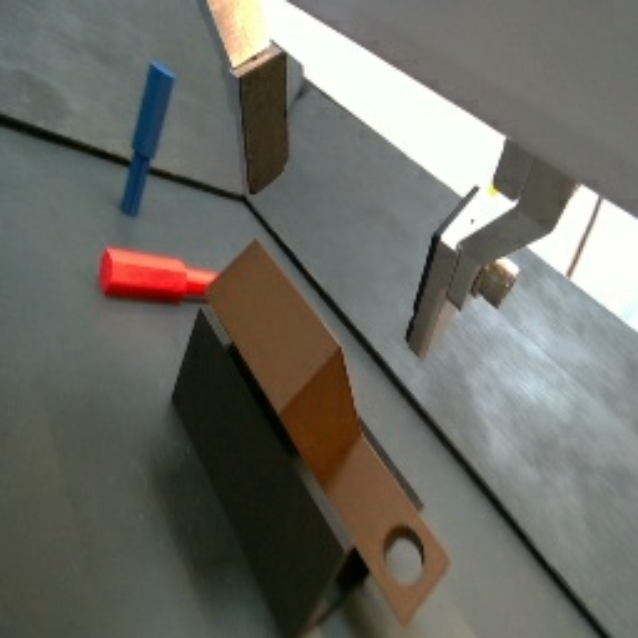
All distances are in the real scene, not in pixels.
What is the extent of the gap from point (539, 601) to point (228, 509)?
0.760ft

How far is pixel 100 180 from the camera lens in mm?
368

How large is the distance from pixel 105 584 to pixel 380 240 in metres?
0.392

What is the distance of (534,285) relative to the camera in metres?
0.411

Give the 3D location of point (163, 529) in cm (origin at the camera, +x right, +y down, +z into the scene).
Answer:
(-6.5, 6.8, 17.0)

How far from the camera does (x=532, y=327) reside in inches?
15.38

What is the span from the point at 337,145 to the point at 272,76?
1.439 ft

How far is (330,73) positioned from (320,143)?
16.3 cm

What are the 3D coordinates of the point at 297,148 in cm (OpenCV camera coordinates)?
(-2.0, -19.2, 57.5)

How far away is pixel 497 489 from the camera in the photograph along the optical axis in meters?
0.330

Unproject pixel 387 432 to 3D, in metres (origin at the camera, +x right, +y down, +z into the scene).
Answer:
(0.063, 0.069, 0.325)

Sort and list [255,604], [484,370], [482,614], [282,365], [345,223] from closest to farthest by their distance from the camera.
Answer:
[282,365]
[255,604]
[482,614]
[484,370]
[345,223]

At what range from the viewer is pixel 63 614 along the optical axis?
0.132 meters

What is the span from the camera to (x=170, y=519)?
0.175 metres

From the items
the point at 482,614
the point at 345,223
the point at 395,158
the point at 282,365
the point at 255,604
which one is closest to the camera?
the point at 282,365

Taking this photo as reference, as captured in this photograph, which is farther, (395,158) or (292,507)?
(395,158)

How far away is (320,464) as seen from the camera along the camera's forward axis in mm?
186

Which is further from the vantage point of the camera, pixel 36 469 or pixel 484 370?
pixel 484 370

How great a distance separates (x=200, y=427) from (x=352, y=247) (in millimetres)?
310

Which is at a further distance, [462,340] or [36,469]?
[462,340]

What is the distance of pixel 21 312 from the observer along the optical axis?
0.210 meters

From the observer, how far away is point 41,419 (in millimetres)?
175

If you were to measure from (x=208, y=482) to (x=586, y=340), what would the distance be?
14.54 inches
